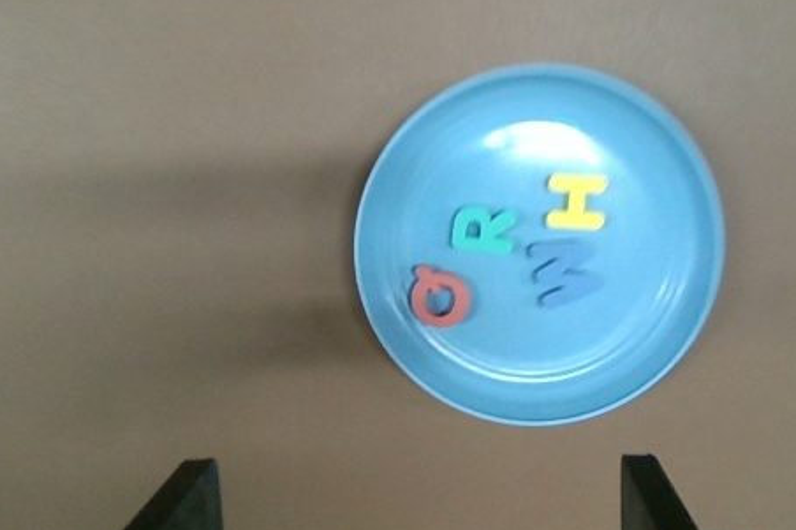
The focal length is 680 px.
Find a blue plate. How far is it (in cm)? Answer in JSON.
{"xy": [539, 233], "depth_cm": 38.5}
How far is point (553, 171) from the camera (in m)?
0.379
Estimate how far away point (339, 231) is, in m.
0.389
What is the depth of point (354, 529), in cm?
41.8
